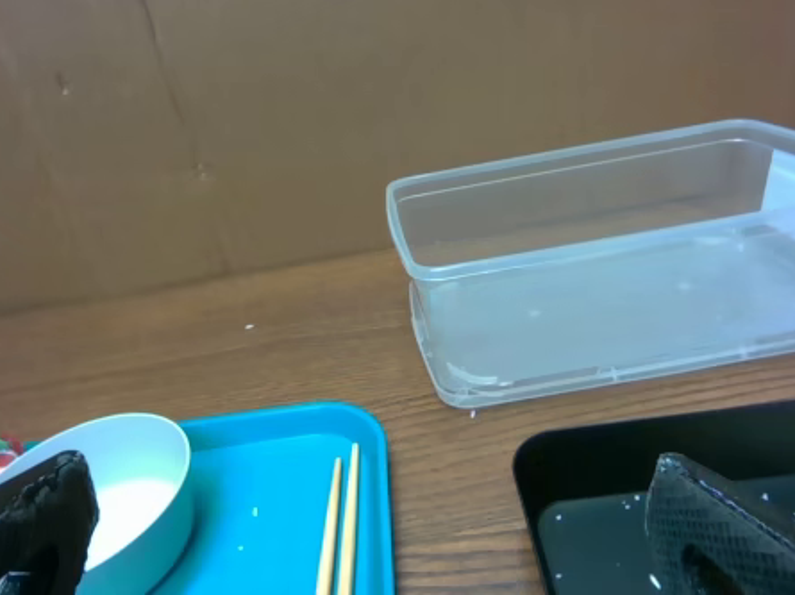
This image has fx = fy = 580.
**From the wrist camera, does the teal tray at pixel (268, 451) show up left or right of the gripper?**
left

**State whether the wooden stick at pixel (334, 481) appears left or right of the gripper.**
left

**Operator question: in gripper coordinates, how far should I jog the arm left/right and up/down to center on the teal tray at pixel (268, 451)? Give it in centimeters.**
6.5 centimeters to the left; 18.9 centimeters down

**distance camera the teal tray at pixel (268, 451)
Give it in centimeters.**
37.2 centimeters

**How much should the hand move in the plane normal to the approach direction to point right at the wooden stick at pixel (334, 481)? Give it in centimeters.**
2.0 centimeters to the left; 17.7 centimeters down

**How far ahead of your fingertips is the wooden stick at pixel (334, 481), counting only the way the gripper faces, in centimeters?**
18.1 centimeters

